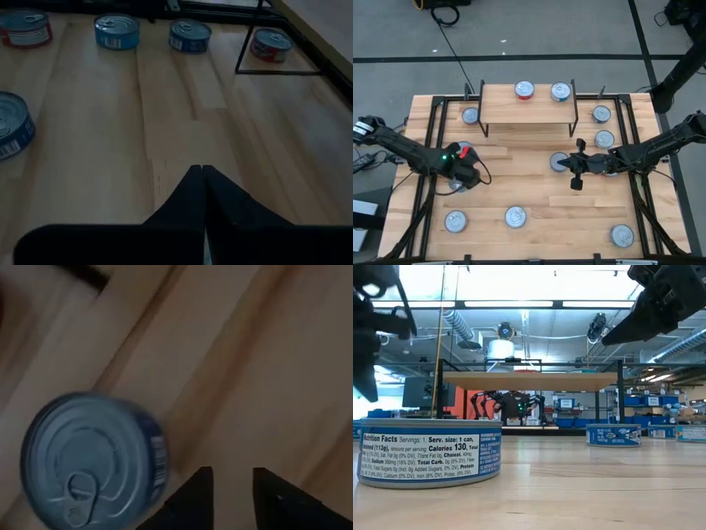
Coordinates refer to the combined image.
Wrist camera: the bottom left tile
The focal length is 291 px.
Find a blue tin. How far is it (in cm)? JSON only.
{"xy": [90, 466], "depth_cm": 16.8}
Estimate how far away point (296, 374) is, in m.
0.177
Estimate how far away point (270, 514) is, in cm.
8.4
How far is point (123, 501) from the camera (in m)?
0.164
